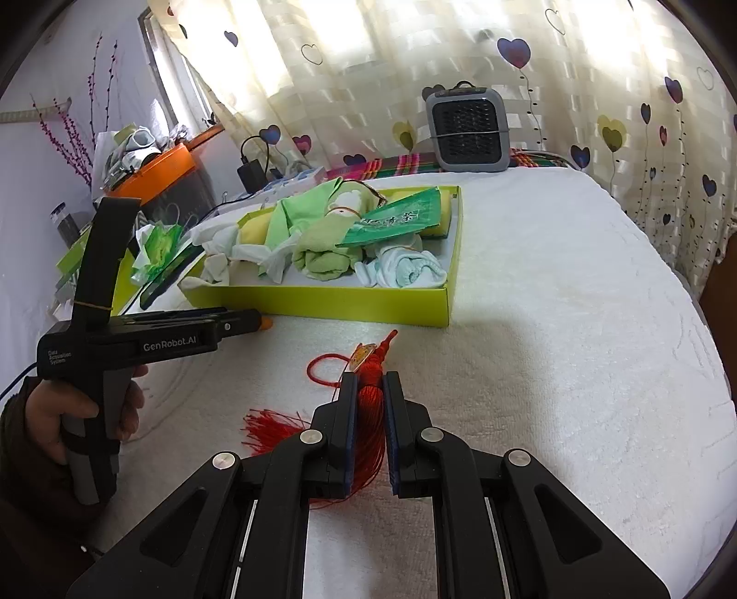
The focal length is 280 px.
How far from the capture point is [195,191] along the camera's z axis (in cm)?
61.6

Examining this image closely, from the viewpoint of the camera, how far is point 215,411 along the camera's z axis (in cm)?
17.7

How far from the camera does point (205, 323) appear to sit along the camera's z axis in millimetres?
149

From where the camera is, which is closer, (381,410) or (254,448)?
(381,410)

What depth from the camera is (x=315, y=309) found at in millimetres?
205

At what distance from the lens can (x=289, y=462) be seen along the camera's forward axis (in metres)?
0.07

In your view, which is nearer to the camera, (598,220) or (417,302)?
(417,302)

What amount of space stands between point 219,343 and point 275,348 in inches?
2.59

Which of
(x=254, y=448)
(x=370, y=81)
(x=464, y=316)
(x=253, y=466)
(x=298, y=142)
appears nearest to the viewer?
(x=253, y=466)

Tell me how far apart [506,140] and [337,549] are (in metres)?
0.47

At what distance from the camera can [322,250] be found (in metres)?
0.22

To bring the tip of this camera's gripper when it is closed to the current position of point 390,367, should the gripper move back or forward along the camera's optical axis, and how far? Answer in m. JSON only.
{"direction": "forward", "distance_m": 0.039}

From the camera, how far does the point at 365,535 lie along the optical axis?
3.99 inches

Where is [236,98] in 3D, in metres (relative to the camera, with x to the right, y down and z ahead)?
(-0.265, -0.429, 0.415)

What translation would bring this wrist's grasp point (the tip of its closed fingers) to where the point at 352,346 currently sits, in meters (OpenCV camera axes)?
(-0.011, -0.012, 0.059)

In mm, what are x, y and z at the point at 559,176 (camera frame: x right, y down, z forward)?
(266, -182, 292)

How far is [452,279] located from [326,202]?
158 mm

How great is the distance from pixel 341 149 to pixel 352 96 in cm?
12.3

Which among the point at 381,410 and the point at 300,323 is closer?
the point at 381,410

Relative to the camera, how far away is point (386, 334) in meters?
0.19

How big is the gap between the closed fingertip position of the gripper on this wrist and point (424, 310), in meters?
0.06

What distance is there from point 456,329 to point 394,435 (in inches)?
4.38

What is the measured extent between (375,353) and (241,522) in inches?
4.00

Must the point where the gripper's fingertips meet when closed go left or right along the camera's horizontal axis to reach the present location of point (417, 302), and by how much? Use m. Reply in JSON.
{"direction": "right", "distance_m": 0.029}

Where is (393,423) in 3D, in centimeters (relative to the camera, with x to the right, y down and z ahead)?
(0.9, 3.6, 8.4)

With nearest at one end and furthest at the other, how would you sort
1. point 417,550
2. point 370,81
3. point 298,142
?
point 417,550, point 370,81, point 298,142

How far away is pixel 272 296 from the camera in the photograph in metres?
0.21
